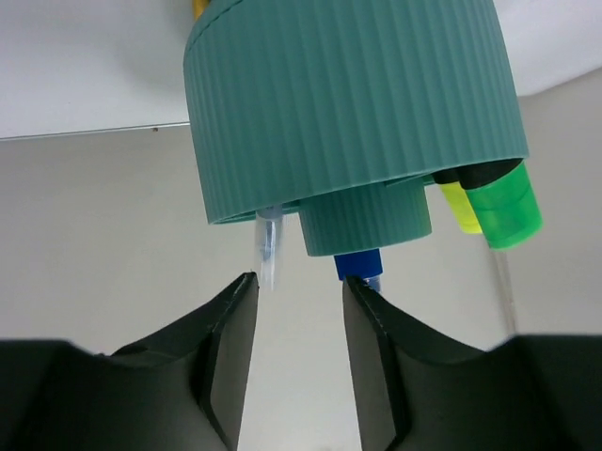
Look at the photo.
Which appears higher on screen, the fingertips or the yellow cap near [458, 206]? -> The yellow cap near [458, 206] is higher in the picture.
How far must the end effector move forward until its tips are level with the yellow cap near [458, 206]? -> 4.0cm ahead.
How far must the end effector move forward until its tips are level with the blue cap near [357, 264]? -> 1.6cm ahead.
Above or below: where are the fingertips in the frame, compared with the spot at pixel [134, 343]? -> In the frame, the fingertips are above the spot at pixel [134, 343].
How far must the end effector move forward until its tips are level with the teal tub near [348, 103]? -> 1.8cm ahead.
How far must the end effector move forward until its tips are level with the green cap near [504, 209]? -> 2.3cm ahead.
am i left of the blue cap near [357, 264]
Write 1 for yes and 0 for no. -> 1
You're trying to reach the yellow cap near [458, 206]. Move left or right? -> Right.
